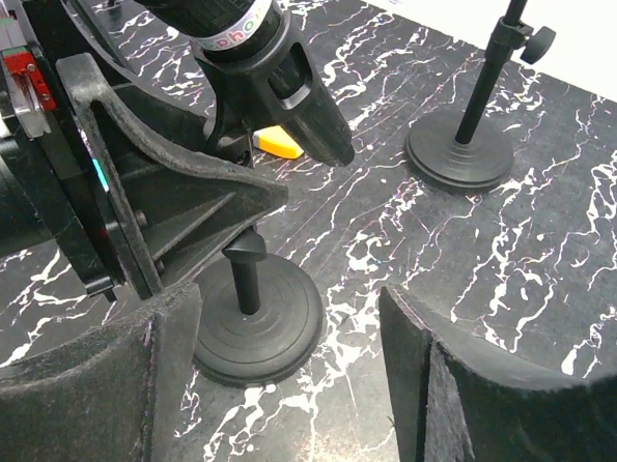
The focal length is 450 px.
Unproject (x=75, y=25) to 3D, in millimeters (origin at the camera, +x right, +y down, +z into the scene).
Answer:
(-87, -77, 168)

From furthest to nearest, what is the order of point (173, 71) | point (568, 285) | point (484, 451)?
point (173, 71), point (568, 285), point (484, 451)

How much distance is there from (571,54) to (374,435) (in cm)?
51.8

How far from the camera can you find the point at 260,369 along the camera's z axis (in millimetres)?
321

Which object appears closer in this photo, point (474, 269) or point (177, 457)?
point (177, 457)

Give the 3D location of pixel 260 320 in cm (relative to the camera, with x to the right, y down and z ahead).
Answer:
(-3.7, 6.9, 34.5)

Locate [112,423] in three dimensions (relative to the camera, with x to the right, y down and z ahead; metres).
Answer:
(-0.037, 0.036, 0.083)

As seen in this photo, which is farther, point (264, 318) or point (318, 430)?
point (264, 318)

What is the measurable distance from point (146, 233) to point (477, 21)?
1.902 ft

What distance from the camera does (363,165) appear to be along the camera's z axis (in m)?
0.462

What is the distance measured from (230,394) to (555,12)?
1.852ft

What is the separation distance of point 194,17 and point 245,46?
0.024 metres

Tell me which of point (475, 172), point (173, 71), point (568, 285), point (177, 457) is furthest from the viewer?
point (173, 71)

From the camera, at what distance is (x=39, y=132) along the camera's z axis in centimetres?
13.0

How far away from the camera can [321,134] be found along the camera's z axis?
9.28 inches

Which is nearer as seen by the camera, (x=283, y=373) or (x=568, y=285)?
(x=283, y=373)

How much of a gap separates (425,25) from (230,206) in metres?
0.537

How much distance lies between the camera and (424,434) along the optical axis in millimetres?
95

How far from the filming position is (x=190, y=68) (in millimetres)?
552

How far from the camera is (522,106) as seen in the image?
52.7 cm

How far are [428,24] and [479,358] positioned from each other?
0.646 meters

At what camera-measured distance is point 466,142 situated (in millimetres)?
453

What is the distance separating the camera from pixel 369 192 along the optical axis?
0.441 m
